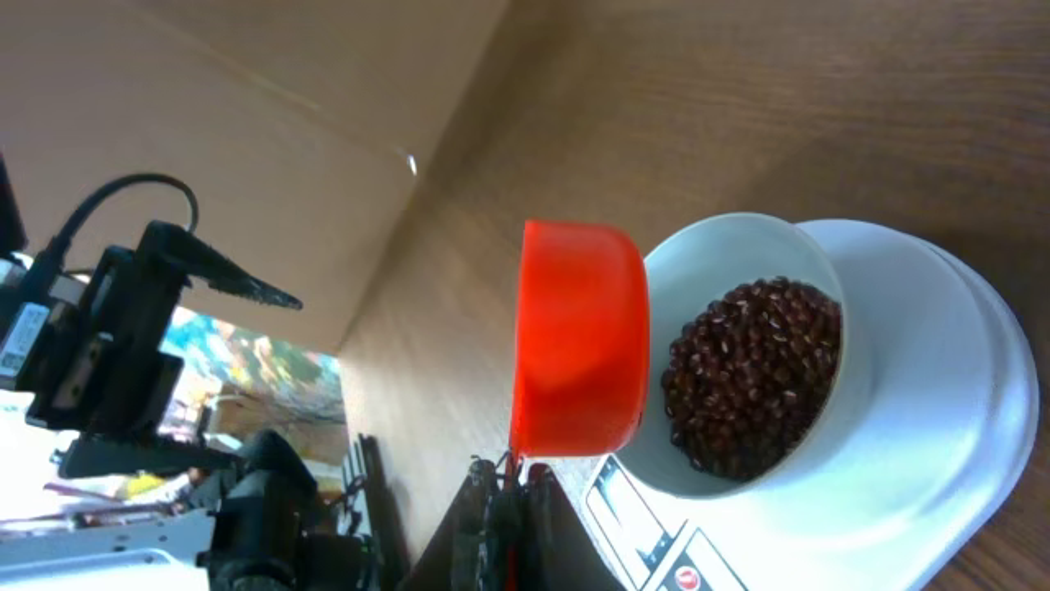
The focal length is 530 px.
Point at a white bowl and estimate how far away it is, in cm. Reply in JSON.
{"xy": [739, 248], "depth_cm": 24.1}
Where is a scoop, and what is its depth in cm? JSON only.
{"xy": [581, 371], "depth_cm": 9.3}
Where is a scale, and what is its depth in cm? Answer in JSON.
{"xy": [862, 527], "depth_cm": 19.4}
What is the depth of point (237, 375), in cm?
272.6
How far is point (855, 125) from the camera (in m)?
0.29
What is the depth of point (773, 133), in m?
0.34
